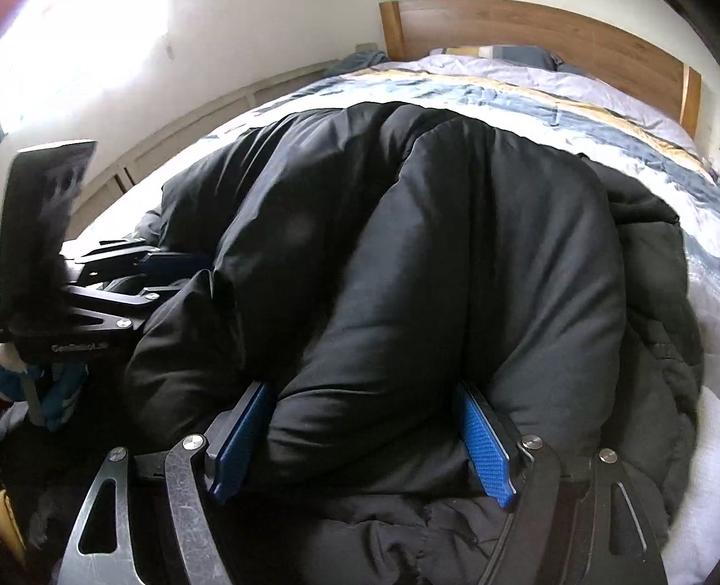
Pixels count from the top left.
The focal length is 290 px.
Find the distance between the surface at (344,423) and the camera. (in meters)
It's 0.088 meters away.
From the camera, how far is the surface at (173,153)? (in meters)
It's roughly 1.041 meters from the lens.
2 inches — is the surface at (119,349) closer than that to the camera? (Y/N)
N.
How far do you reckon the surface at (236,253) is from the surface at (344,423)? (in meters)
approx 0.079 meters
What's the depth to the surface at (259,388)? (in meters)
Around 0.098 meters.
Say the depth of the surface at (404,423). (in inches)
Somewhere near 3.8 inches.
